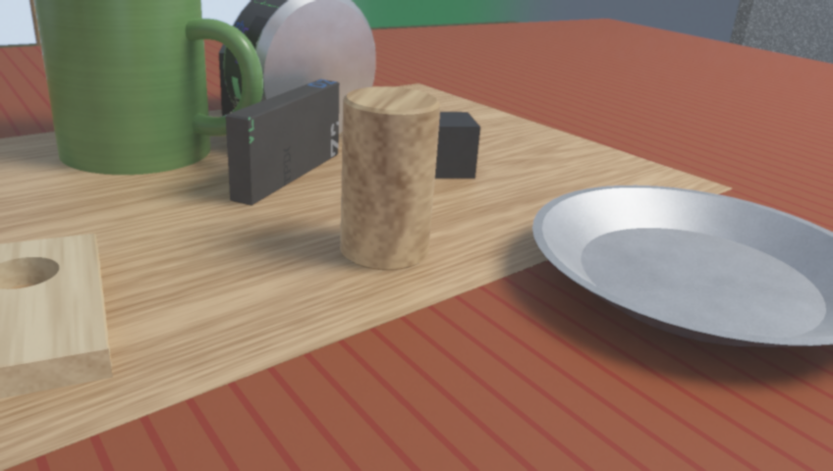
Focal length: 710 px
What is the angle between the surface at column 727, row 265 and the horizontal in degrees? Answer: 0
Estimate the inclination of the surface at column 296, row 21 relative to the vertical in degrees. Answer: 0
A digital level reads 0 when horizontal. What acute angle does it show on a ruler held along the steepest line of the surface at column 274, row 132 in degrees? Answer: 90
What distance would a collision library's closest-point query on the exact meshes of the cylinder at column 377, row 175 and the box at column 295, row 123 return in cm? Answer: 5.4
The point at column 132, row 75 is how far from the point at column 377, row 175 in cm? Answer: 14.7
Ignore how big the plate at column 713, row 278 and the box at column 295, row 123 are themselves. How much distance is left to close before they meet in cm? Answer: 12.5
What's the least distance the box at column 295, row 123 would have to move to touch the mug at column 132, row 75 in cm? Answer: 0.9
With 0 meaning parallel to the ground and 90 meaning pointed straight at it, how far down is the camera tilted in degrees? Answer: 25
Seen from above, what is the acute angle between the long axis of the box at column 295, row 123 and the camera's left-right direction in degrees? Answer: 68
